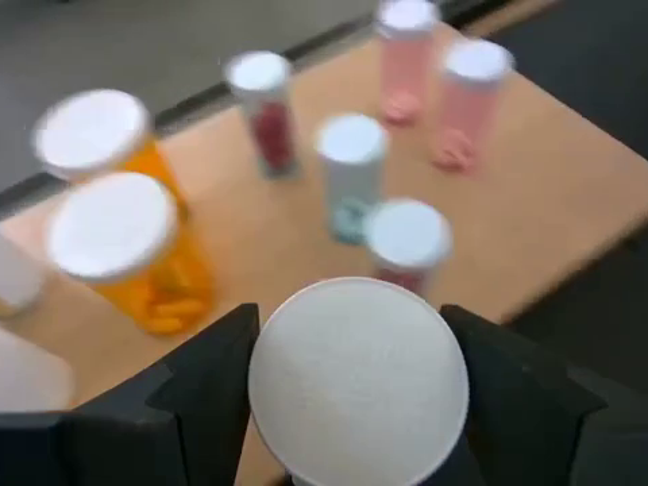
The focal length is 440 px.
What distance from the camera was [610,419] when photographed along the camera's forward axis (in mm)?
57

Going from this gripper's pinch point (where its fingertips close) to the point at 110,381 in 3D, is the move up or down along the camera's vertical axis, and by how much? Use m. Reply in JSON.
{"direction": "down", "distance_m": 0.041}

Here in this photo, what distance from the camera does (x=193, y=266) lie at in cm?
19.2

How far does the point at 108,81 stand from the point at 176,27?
38.4 centimetres

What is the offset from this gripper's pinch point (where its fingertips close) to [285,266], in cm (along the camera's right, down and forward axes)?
(-2.5, -0.9, 10.2)

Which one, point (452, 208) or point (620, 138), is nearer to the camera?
point (452, 208)

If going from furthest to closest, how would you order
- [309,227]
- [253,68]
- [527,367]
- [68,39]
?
[68,39]
[309,227]
[253,68]
[527,367]

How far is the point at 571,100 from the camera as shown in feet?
1.035

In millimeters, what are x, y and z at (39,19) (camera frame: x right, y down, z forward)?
(-1301, -1022, 1948)

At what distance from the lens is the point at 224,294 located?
20.5 centimetres

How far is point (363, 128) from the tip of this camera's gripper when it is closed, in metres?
0.089

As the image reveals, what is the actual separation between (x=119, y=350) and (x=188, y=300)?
40 millimetres

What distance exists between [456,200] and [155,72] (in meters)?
1.769

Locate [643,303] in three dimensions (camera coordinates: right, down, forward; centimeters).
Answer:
(16.9, 3.2, 23.5)

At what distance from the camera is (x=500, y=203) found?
222mm

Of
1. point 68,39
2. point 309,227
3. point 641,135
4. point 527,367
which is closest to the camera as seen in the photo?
point 527,367

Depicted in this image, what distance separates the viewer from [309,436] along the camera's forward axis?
0.081m

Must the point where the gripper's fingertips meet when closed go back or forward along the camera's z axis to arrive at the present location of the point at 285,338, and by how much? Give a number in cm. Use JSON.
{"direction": "back", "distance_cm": 2.0}

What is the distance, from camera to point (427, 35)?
0.679 ft

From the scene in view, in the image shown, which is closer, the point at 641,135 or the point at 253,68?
the point at 253,68

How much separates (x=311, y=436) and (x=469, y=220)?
163mm

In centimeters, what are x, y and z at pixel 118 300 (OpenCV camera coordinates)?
(-8.0, 2.2, 16.7)

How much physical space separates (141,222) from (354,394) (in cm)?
10.2

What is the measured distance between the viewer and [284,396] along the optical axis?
8.4cm

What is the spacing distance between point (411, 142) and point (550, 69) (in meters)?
0.167

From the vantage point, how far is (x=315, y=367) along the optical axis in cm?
8.6
